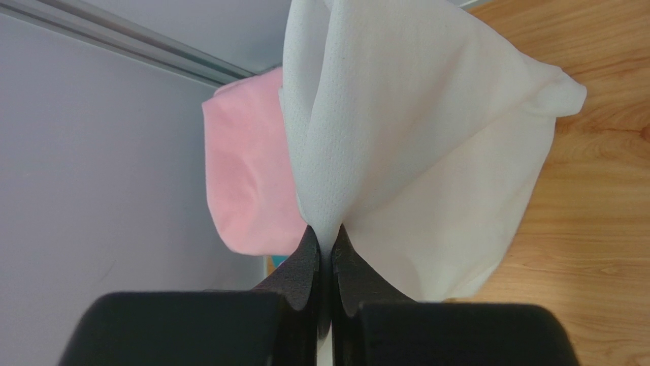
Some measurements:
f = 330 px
Question: So how far away from us is point (30, 320) in this picture? I need it in mm. Leave out the unit.
Answer: 309

Question: What distance is the pink t-shirt at (248, 175) from the camera at? I need it in mm. Leave out the unit.
Answer: 371

Question: Which is further into the scene, the white t-shirt at (427, 152) or point (277, 239)?
Answer: point (277, 239)

Question: what depth is point (352, 81) at
I need it in mm. Leave out the unit.
Answer: 124

